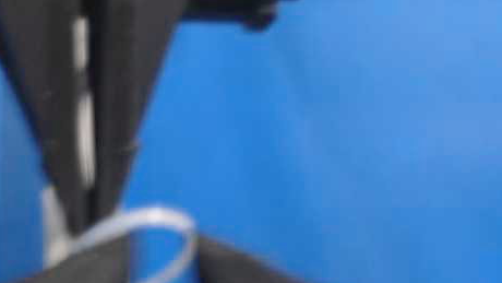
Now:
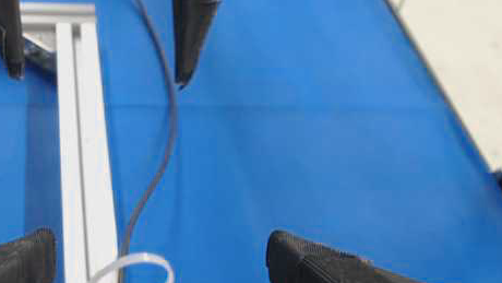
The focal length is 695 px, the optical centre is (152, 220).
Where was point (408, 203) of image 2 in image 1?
out of view
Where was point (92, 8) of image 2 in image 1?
out of view
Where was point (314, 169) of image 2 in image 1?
[386, 71]
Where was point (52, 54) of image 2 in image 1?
out of view
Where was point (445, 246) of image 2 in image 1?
out of view
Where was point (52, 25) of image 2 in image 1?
out of view
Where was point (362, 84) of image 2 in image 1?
out of view
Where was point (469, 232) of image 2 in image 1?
out of view
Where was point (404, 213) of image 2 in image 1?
out of view
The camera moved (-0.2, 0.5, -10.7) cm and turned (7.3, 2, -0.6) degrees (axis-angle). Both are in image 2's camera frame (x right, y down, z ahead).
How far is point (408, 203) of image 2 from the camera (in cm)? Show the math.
Match in image 1: out of view, so can't triangulate
Estimated depth ≈ 46.4 cm
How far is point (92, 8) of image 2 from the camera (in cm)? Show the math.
Match in image 1: out of view, so can't triangulate
Estimated depth ≈ 52.9 cm
